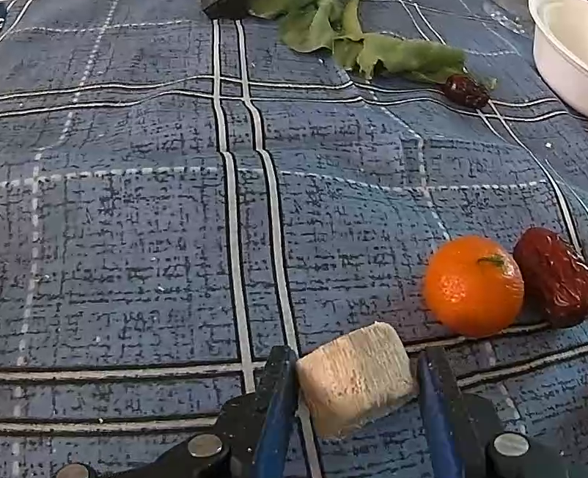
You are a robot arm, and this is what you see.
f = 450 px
**As seen in the photo, which lies farther from the camera: the small date at 465,90 or the large red date at 556,277?**
small date

**How far is the spot at pixel 5,20 from me, looking through this camera? In inches, please. A rough figure will do.**
9

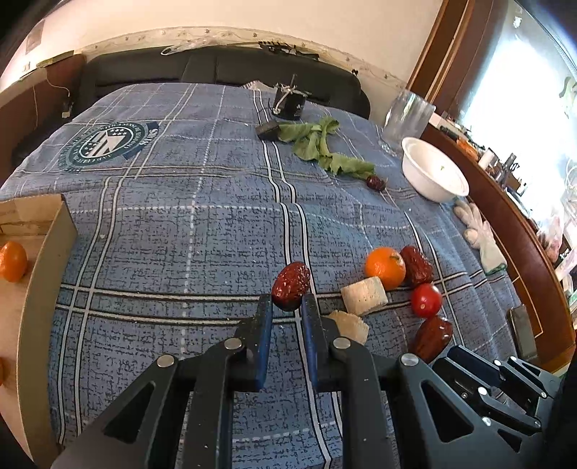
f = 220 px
**As seen in the photo, which lies farther from the camera: the spot at pixel 237,149 or the spot at pixel 276,102?**
spot at pixel 276,102

**How far is the spot at pixel 331,104 from me, looking through this camera? In inches, please. A rough figure will do.**
42

